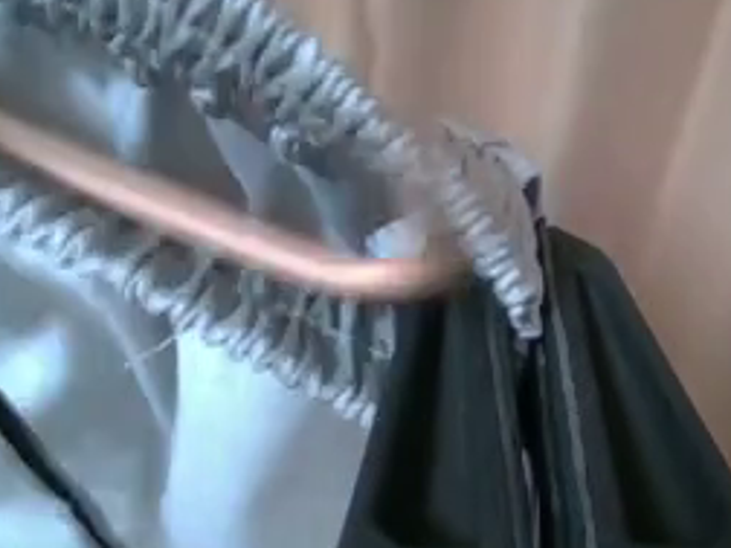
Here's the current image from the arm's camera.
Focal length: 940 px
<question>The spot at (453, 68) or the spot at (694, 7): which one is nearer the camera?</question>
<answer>the spot at (694, 7)</answer>
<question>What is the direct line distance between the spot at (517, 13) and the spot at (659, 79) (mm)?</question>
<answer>121 mm</answer>
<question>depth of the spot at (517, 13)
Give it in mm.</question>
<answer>733 mm</answer>
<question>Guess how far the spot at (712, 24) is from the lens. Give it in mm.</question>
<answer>657 mm</answer>
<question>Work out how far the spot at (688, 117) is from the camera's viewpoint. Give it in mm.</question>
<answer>718 mm</answer>
